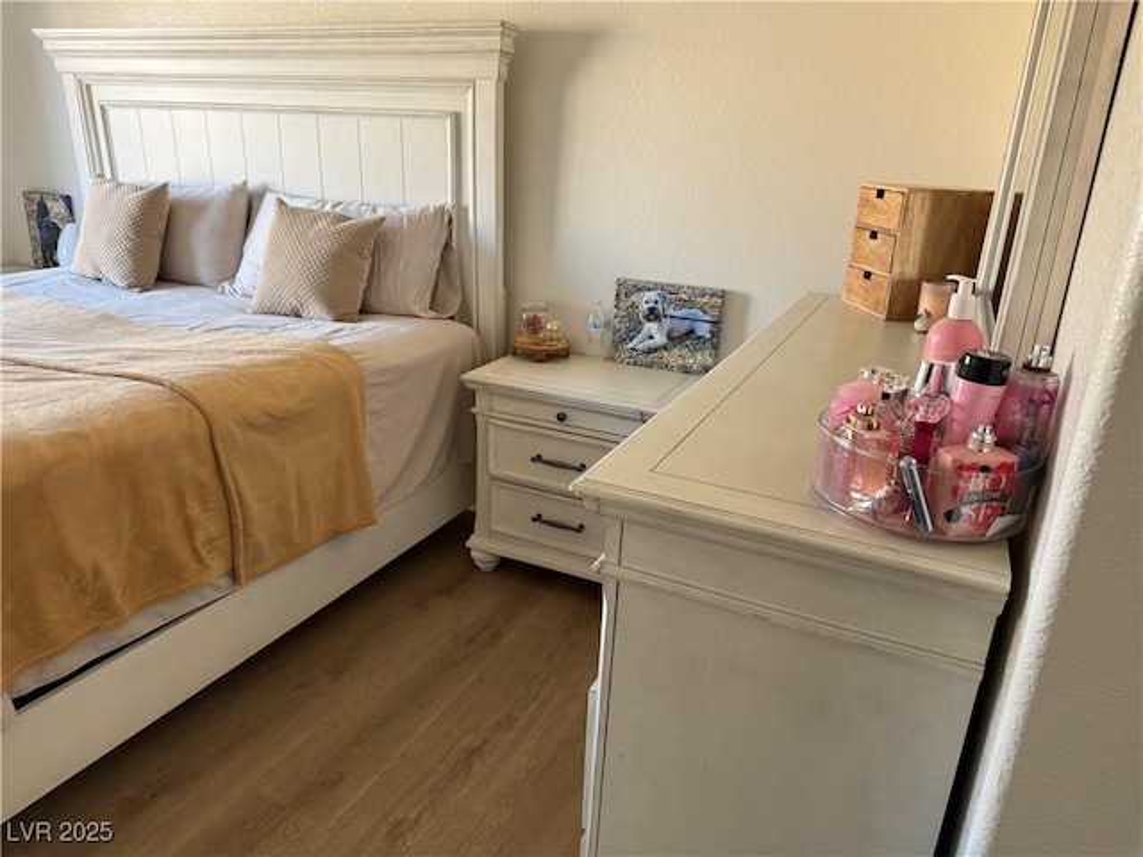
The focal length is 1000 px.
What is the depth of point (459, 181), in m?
2.857
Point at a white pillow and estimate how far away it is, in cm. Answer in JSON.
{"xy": [392, 256], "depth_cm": 285.3}
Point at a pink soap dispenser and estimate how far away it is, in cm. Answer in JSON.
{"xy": [951, 338], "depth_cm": 129.9}
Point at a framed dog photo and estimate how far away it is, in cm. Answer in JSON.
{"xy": [667, 325], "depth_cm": 275.7}
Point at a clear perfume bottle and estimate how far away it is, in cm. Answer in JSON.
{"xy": [970, 484], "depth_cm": 109.9}
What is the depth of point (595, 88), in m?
2.662
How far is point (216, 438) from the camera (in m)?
1.994
